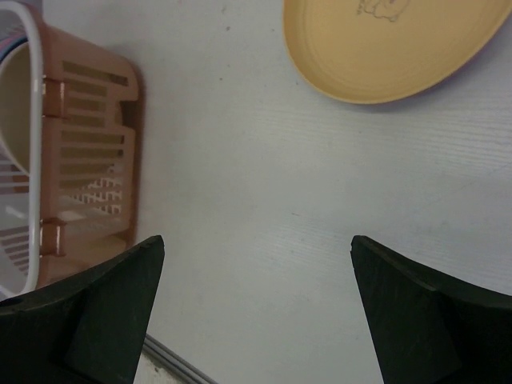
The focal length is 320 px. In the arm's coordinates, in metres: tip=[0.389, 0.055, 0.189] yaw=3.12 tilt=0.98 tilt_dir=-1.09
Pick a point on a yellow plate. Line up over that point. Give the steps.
Yellow plate: at (392, 47)
Spot straight below the gripper: (373, 213)
Error right in the image: about 0.023 m
Error up in the image: about 0.150 m
Image right, in the arm's axes = (cos(yaw), sin(yaw)) = (cos(3.12), sin(3.12)) = (-1.000, 0.022)
Image up, in the arm's axes = (-sin(yaw), cos(yaw)) = (-0.022, -1.000)
Move = error right * image right + error up * image up = 0.023 * (-1.000, 0.022) + 0.150 * (-0.022, -1.000) = (-0.026, -0.149) m
New position = tip + move = (0.389, 0.055) + (-0.026, -0.149) = (0.363, -0.094) m
Length of the move = sqrt((-0.026)^2 + (-0.149)^2) = 0.151 m
Already lined up (within 0.02 m)? 0.151 >= 0.02, so no
